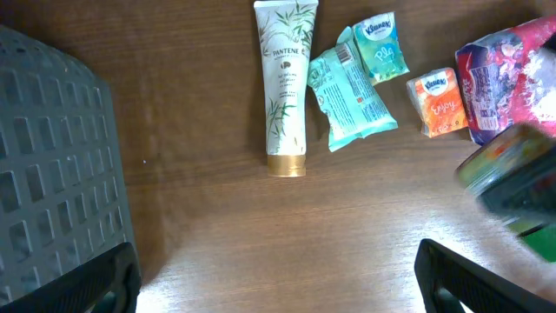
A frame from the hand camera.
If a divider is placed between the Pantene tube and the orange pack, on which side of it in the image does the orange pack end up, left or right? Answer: right
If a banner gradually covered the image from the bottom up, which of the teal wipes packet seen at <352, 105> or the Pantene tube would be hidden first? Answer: the teal wipes packet
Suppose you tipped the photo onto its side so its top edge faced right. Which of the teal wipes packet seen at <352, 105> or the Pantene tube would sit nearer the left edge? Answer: the teal wipes packet
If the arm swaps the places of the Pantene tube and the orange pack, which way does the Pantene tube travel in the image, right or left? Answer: right
